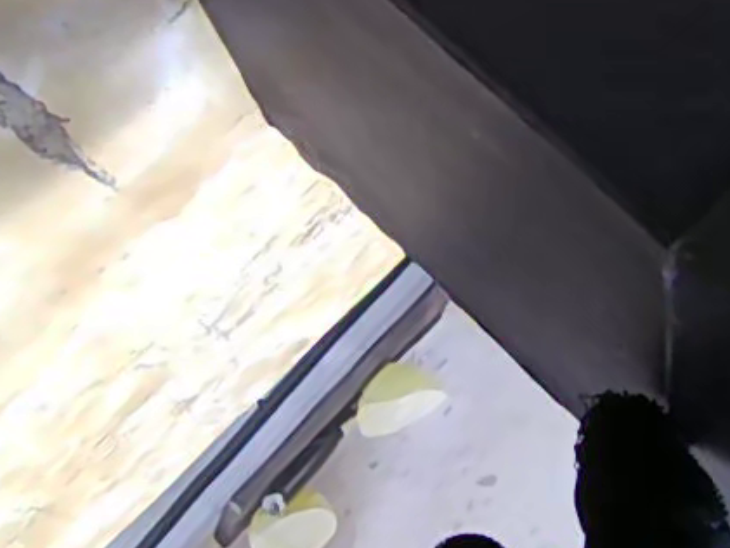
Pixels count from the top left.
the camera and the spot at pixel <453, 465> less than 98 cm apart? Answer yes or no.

yes

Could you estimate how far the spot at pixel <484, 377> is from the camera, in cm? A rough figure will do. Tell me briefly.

Close to 50 cm.

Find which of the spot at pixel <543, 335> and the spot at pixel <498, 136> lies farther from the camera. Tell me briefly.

I think the spot at pixel <543, 335>.

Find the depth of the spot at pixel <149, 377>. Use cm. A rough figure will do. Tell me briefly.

35 cm, roughly.

